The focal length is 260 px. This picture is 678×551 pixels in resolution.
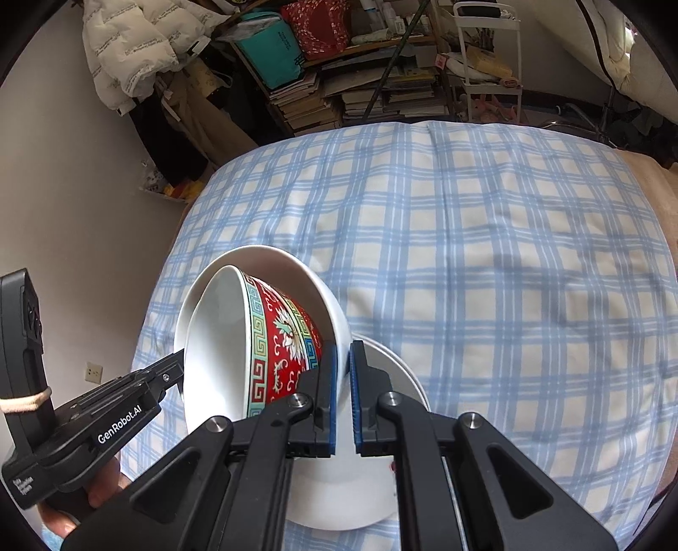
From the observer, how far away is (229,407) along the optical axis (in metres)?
0.154

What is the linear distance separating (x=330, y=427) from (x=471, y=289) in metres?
0.197

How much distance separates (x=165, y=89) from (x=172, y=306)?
86.3 centimetres

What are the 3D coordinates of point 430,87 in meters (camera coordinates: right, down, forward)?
(0.343, -0.716, 0.729)

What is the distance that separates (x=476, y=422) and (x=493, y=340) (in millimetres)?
164

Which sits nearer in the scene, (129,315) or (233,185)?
(233,185)

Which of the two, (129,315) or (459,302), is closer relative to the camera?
(459,302)

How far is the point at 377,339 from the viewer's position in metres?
0.237

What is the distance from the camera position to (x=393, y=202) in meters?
0.290

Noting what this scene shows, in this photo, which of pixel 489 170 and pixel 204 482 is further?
pixel 489 170

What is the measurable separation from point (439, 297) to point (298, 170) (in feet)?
0.966

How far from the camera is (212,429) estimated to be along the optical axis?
0.061 meters

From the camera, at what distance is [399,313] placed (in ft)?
0.773

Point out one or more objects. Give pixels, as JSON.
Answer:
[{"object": "white plate", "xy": [339, 500]}, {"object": "white trolley", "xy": [487, 51]}]

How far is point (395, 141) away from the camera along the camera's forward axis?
330 millimetres

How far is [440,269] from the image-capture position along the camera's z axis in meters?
0.237

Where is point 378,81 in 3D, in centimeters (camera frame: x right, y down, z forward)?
(14.8, -72.8, 74.2)

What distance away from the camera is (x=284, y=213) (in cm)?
34.3
